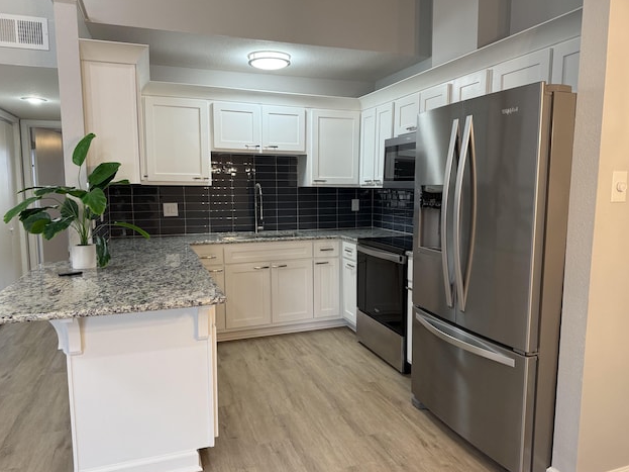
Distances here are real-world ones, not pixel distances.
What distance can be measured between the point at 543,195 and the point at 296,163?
2.83 m

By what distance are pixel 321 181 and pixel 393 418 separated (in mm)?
2271

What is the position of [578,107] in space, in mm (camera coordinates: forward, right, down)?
(1759, 1085, -528)

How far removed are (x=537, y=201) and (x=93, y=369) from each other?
200cm

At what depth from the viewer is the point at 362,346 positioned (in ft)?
11.9

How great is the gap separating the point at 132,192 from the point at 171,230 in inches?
18.6

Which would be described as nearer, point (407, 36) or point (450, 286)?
point (450, 286)

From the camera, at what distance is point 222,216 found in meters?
4.09

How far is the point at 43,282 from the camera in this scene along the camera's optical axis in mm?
2076

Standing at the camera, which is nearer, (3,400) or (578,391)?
(578,391)

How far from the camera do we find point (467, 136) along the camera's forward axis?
202cm

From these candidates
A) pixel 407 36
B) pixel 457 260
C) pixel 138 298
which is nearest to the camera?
pixel 138 298

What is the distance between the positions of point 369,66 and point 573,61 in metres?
2.05

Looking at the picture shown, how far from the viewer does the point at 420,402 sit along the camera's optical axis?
102 inches

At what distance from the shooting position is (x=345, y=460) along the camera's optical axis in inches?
83.7

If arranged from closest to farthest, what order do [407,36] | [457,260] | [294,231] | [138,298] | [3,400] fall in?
[138,298], [457,260], [3,400], [407,36], [294,231]

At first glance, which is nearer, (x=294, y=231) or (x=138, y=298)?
(x=138, y=298)

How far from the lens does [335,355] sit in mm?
3455

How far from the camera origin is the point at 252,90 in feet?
12.0

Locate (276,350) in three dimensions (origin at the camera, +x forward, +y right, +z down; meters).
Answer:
(3.55, -0.32, 0.96)

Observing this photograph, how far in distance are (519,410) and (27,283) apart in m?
2.36

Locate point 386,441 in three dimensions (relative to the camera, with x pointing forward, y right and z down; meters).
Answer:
(2.29, 0.39, 1.10)

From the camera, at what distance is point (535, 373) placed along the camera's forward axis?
6.03 feet
